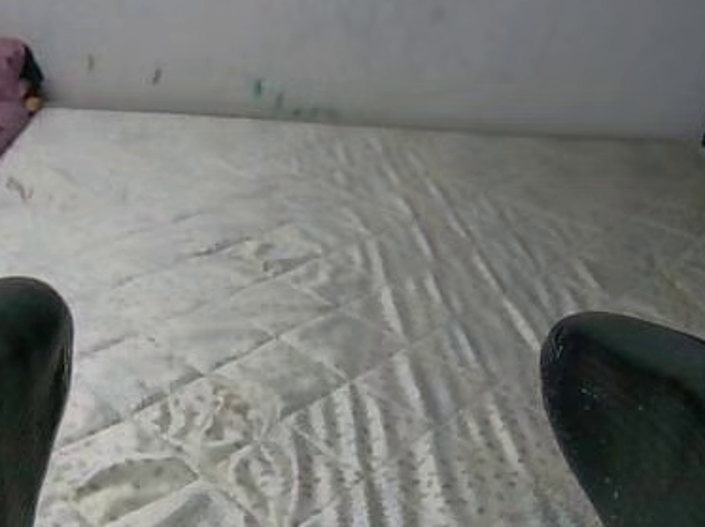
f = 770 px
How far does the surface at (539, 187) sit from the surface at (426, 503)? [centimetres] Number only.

72.7

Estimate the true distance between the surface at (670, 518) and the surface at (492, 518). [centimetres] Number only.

54.6

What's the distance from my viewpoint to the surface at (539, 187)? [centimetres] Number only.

121.9

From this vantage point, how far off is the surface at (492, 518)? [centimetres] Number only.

59.3

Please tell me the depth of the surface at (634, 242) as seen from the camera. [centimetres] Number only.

108.3

